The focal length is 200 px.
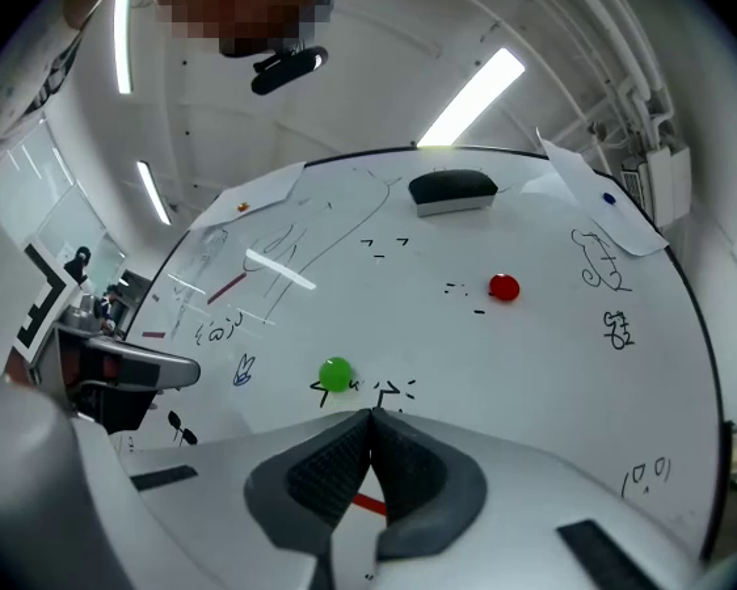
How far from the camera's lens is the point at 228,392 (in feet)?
0.574

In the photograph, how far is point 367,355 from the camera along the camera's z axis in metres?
0.168

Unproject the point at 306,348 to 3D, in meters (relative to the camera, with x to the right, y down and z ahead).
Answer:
(-0.061, 0.052, 0.185)

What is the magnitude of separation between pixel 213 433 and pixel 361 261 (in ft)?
0.845

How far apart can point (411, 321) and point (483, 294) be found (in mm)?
77

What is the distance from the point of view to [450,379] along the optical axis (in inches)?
5.56

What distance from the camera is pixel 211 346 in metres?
0.214

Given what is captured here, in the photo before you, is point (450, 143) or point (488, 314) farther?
point (450, 143)

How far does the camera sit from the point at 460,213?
24.5cm

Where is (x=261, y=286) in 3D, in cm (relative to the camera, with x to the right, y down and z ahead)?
(-14.4, -1.3, 25.0)

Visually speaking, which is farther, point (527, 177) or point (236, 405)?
point (527, 177)

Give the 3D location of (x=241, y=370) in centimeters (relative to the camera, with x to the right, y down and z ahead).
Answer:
(-13.9, 8.0, 18.7)

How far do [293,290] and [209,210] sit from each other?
22.96 inches

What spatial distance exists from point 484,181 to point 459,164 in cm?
14.7

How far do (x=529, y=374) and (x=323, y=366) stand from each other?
174 millimetres

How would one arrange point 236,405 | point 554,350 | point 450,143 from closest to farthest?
point 554,350 → point 236,405 → point 450,143

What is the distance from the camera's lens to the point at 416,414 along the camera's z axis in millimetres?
133

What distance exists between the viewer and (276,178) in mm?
476

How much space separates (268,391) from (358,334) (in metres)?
0.105

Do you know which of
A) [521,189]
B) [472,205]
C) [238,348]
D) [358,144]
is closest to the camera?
[238,348]

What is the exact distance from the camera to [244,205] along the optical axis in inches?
16.37

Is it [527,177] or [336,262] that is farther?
[527,177]

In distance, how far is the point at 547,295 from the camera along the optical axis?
0.157 m
